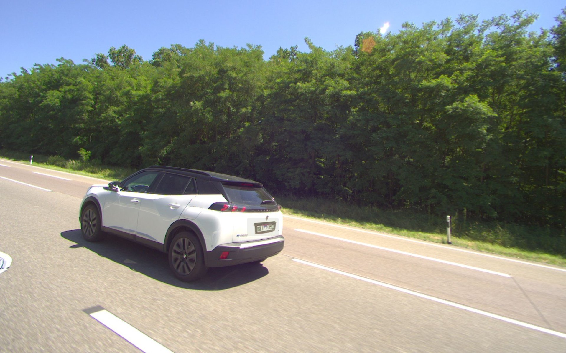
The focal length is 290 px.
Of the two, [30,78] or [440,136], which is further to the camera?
[30,78]

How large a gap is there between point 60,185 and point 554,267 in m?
22.0

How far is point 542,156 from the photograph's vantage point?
613 inches

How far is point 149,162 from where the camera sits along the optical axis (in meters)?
31.6

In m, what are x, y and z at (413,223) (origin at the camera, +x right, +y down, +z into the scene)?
(7.31, 2.14, 16.41)

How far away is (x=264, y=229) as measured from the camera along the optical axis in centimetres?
340

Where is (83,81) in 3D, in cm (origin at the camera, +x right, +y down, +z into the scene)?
(-2844, -1405, 4116)

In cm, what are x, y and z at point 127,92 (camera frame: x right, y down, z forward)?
(-1846, -1041, 3419)

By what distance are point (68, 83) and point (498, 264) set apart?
58226mm

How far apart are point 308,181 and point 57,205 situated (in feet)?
52.9

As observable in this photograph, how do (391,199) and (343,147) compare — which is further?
(391,199)

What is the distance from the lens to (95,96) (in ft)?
144

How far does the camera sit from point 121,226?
485 cm

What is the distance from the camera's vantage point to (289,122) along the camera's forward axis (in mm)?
21435

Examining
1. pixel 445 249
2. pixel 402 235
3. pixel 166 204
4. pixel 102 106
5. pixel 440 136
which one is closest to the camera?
pixel 166 204

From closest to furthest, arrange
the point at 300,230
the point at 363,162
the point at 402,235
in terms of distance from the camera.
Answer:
the point at 300,230, the point at 402,235, the point at 363,162

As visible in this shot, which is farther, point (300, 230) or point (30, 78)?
point (30, 78)

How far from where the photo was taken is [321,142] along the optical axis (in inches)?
818

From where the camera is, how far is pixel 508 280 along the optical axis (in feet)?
22.2

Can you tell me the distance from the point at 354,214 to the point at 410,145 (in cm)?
512

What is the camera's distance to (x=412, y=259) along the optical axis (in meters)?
7.89

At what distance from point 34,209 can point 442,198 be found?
62.4 feet

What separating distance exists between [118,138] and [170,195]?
37.1 meters
